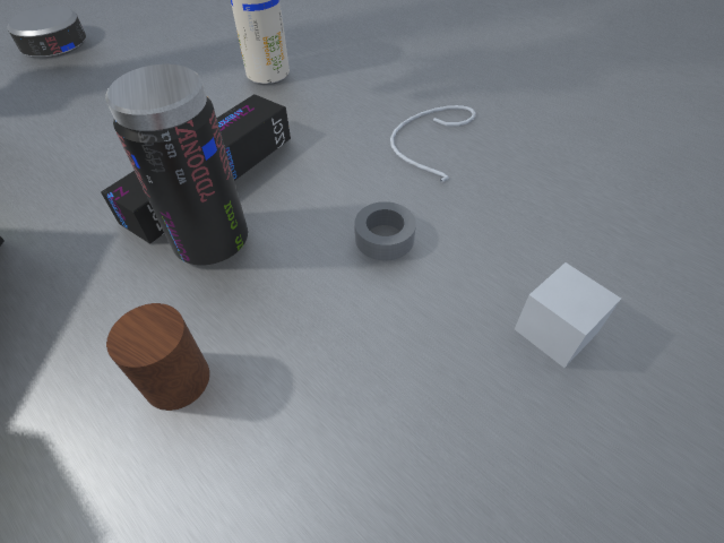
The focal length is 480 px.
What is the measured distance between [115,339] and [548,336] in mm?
276

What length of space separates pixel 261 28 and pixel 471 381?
0.43 metres

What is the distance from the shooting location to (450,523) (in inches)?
10.63

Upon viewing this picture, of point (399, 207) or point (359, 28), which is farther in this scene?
point (359, 28)

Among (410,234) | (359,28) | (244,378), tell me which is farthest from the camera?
(359,28)

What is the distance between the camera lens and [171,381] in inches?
11.43

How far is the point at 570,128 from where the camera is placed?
1.677ft

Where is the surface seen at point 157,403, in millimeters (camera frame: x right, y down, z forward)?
(-132, 85, 307)

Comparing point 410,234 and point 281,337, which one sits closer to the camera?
point 281,337

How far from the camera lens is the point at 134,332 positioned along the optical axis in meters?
0.28

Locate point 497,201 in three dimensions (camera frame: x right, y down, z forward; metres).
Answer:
(0.125, -0.064, 0.439)

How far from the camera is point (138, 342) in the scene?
0.916ft

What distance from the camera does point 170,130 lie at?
0.30m

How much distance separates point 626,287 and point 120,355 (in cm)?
36.3

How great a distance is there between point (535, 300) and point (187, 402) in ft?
0.79

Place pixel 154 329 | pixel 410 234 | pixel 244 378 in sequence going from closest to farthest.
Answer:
pixel 154 329 < pixel 244 378 < pixel 410 234

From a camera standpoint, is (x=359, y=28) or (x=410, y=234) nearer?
(x=410, y=234)

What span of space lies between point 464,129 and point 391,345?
281 millimetres

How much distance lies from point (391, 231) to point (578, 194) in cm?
18.2

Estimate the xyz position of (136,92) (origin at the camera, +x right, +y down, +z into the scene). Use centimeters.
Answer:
(-14.1, -11.2, 29.6)

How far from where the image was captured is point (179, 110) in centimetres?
29.1

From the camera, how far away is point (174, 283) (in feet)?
1.26

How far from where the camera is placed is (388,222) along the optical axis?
41.8 cm
